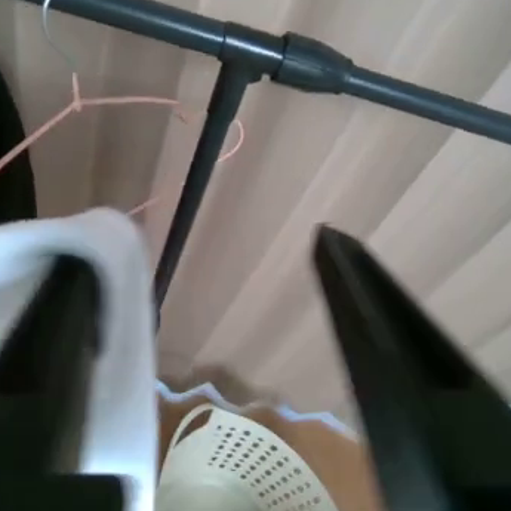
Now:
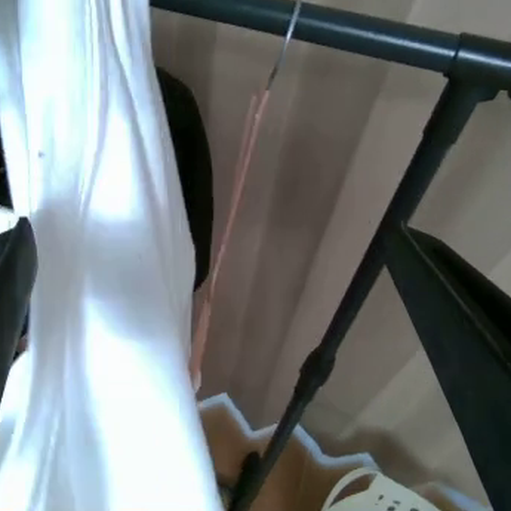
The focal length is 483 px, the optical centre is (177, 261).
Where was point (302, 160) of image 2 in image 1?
[120, 123]
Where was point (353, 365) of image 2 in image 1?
[186, 311]
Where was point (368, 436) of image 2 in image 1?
[206, 370]
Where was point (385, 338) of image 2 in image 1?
[211, 284]
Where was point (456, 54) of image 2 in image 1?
[224, 40]
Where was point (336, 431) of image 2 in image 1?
[179, 372]
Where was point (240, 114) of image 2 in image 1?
[53, 76]
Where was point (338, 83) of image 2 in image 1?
[145, 48]
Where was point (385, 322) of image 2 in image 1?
[210, 269]
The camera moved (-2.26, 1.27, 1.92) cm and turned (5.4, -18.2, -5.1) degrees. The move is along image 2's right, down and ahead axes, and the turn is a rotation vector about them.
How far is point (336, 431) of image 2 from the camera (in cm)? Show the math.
Same point in image 1: (179, 372)
Lens distortion: small
Corrected for the turn = (179, 372) rotated by (-5.4, 18.2, 5.1) degrees = (327, 435)
Shift in x = 327 - 336 = -9 px, too small to triangulate
Estimated depth ~ 125.0 cm
